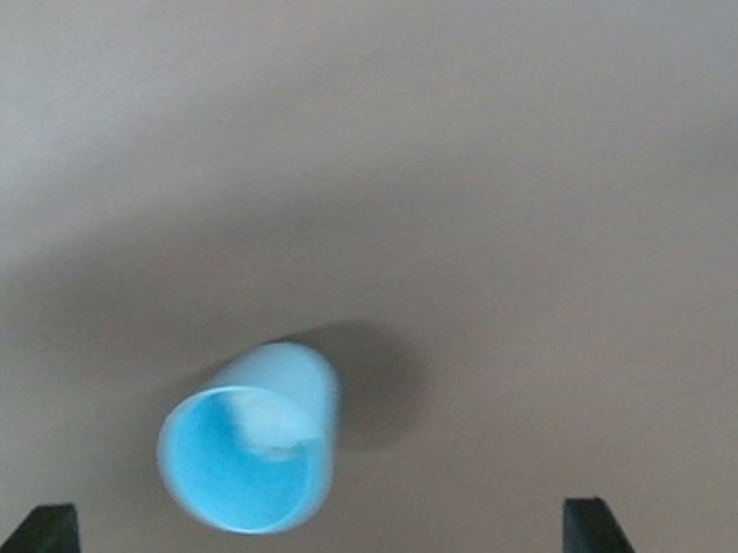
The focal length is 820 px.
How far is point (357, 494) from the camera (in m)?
0.47
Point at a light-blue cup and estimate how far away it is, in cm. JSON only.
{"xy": [244, 448], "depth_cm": 42.4}
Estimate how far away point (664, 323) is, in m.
0.42
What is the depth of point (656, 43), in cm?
39.0
